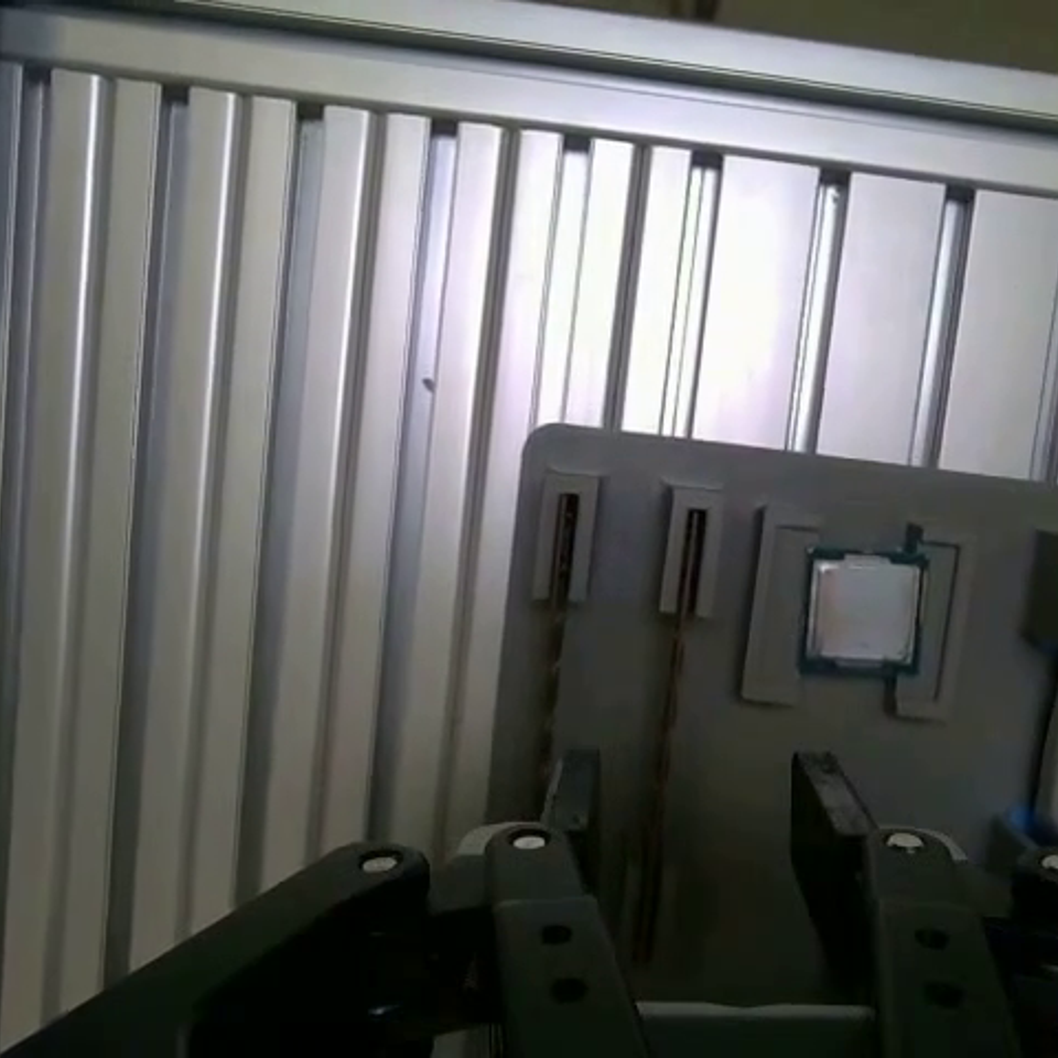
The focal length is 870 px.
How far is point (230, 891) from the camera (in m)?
0.279
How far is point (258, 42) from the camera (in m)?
0.255
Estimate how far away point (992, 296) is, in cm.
26.7
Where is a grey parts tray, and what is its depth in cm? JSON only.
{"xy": [937, 737], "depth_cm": 27.1}
